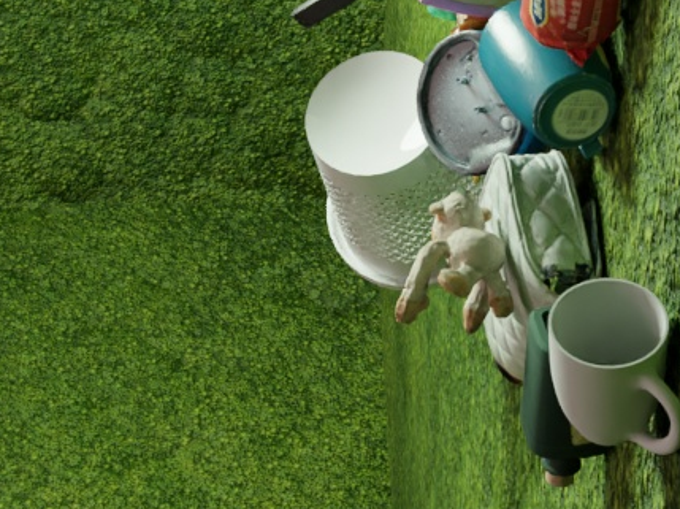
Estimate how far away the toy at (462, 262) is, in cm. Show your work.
Opposite edges: (465, 193), (465, 330)
Real span ~ 10.2 cm
Span in pixels = 330 - 193 = 137 px
Focal length ~ 1450 px
Depth = focal length * real span / span in pixels = 1450 * 10.2 / 137 = 108.0 cm
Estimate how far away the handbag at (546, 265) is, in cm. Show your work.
Opposite edges: (511, 154), (518, 381)
Real span ~ 18.0 cm
Span in pixels = sqrt((518 - 511)**2 + (381 - 154)**2) = 227 px
Depth = focal length * real span / span in pixels = 1450 * 18.0 / 227 = 115.0 cm
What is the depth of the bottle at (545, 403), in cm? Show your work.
Opposite edges: (532, 312), (595, 455)
Real span ~ 11.2 cm
Span in pixels = sqrt((595 - 532)**2 + (455 - 312)**2) = 156 px
Depth = focal length * real span / span in pixels = 1450 * 11.2 / 156 = 104.1 cm
